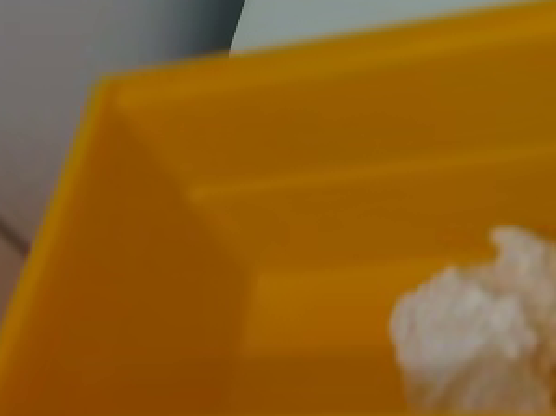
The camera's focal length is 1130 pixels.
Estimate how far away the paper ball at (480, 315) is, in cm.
34.9
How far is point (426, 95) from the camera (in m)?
0.350
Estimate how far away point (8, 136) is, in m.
0.423
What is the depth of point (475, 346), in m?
0.350
